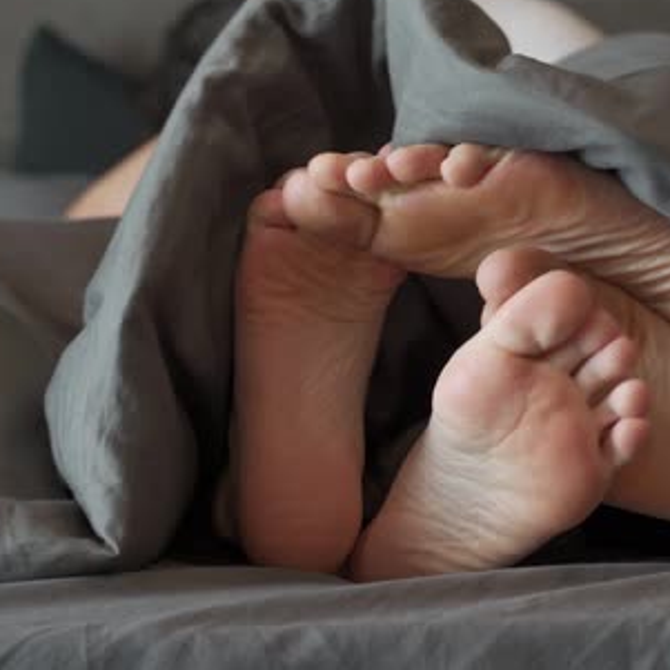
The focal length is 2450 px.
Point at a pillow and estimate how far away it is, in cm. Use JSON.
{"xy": [74, 110], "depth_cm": 260.5}
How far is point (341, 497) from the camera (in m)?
1.498
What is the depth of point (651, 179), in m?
1.443
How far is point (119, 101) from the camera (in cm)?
260.3
